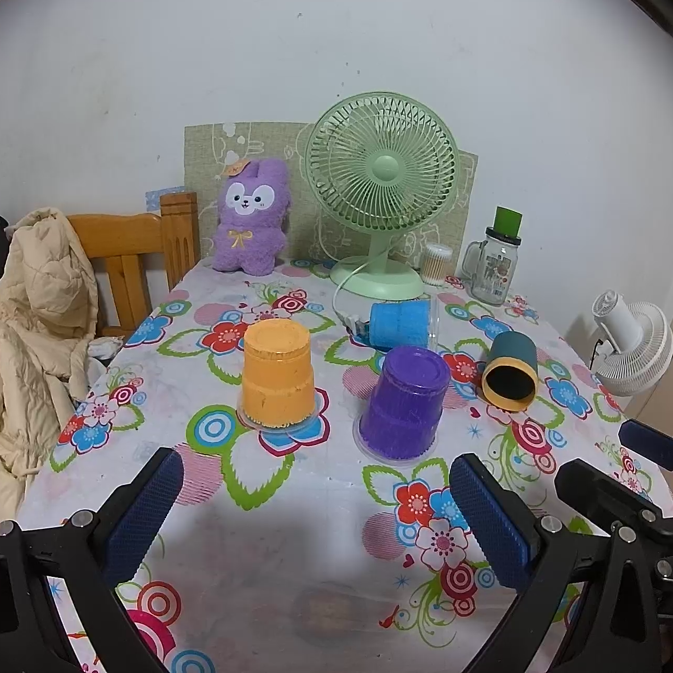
If this photo were rotated 180 degrees, which would then sit nearer the bottom edge, the green fan near (381, 192) or the orange cup near (276, 378)?
A: the green fan B: the orange cup
Answer: A: the green fan
Which way, right or left in the image, would the green fan near (381, 192) be shoved if the orange cup near (276, 378) were pushed straight into it?
A: left B: right
Answer: B: right
Sweeping across the picture rightward, which of the purple cup near (407, 409) or the purple plush rabbit near (250, 221) gets touched last?
A: the purple cup B: the purple plush rabbit
Answer: A: the purple cup
In the image, which direction should the green fan near (381, 192) be nudged to increase its distance from the purple plush rabbit near (250, 221), left or right?
A: left B: right
Answer: B: right
Suppose the purple cup near (407, 409) and the orange cup near (276, 378) switched positions. On which side of the orange cup near (276, 378) would the purple cup near (407, 409) then be, left or right?
A: right B: left
Answer: B: left
